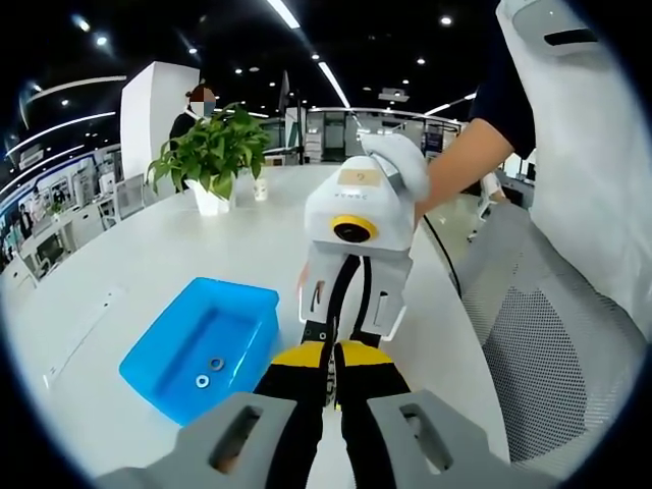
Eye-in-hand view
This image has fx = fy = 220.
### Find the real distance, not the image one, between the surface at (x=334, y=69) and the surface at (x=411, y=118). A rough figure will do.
It comes to 256 cm.

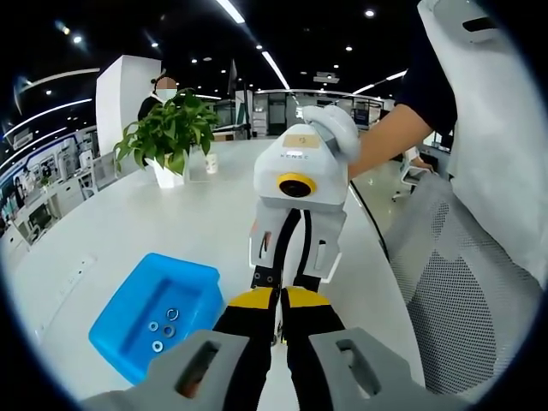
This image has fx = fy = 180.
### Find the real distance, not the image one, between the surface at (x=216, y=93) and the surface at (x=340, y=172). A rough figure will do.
It comes to 586 cm.

